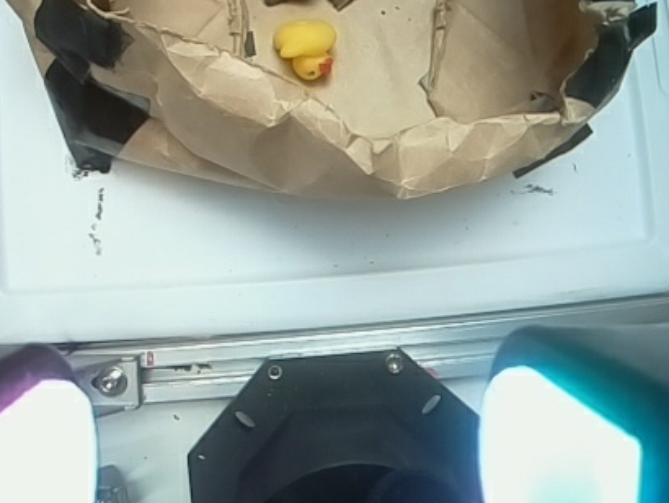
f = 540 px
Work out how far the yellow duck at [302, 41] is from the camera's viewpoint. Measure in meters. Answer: about 0.286 meters
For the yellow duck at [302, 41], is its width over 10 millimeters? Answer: yes
